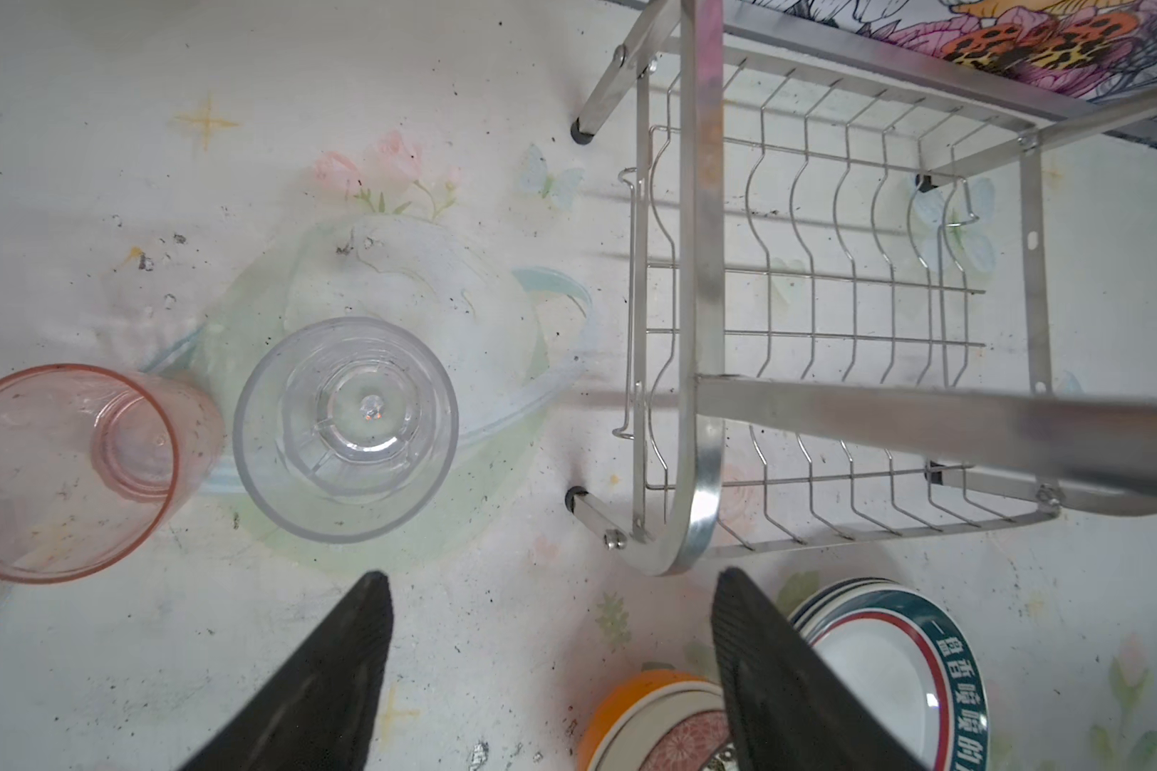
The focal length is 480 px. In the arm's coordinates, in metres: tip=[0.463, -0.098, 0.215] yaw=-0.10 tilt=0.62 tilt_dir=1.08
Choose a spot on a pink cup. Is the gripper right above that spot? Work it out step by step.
Pink cup: pixel (55, 470)
Going straight down, the gripper lands at: (460, 453)
Gap right in the picture ≈ -0.195 m
Gap up in the picture ≈ 0.000 m
Picture right, in the arm's axes = (cos(yaw), sin(yaw)) = (cos(-0.10), sin(-0.10)) = (0.995, -0.100)
Picture up, in the arm's axes = (-sin(yaw), cos(yaw)) = (0.100, 0.995)
Move = gap right × picture right + gap up × picture up = -0.195 × (0.995, -0.100) + 0.000 × (0.100, 0.995) = (-0.194, 0.020) m
New position = tip + move = (0.463, -0.098) + (-0.194, 0.020) = (0.269, -0.078) m
Distance to move = √((-0.194)² + 0.020²) = 0.195 m
Lined up (within 0.02 m)? 0.195 ≥ 0.02, so no
